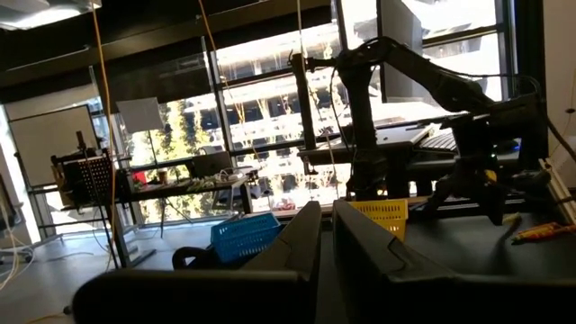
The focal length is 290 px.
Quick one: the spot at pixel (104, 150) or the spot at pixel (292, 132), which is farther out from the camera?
The spot at pixel (292, 132).

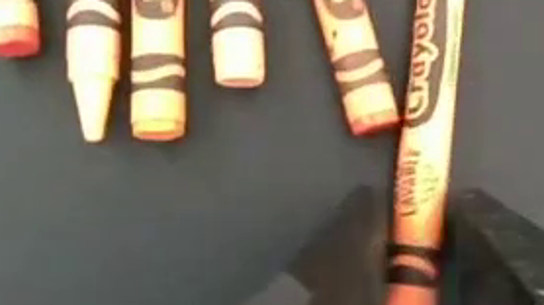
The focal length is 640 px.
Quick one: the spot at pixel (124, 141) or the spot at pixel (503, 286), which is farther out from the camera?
The spot at pixel (124, 141).

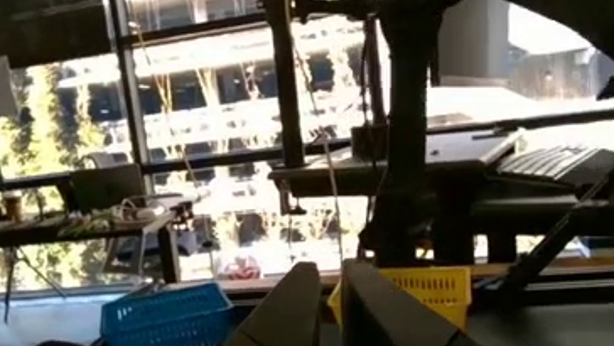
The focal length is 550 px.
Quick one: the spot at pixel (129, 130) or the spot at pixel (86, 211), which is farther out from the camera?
The spot at pixel (129, 130).

